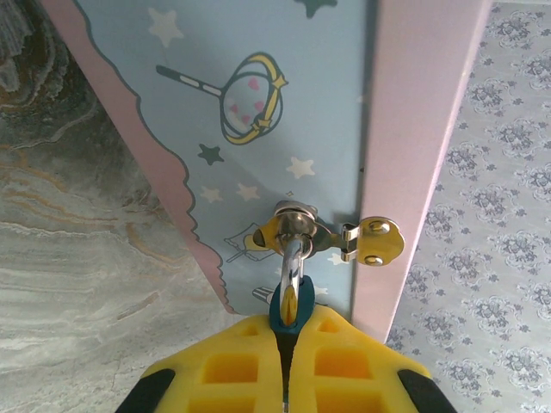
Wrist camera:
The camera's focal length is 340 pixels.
Camera-to-padlock at pixel (x=287, y=308) range? Tell me briefly.
Depth: 3.2 inches.
Camera-to-pixel (x=262, y=73) range? Tell me briefly.
Depth: 2.5 inches.
Camera-to-silvery shackle at pixel (x=293, y=258) range? Tell me briefly.
Depth: 3.4 inches.
Camera-to-brass hasp plate at pixel (x=375, y=241) range? Tell me briefly.
Depth: 3.5 inches.
Camera-to-brass staple at pixel (x=297, y=225) range? Tell me briefly.
Depth: 3.5 inches.
Camera-to-pixel (x=519, y=356) range? Tell me briefly.
Depth: 21.0 inches.
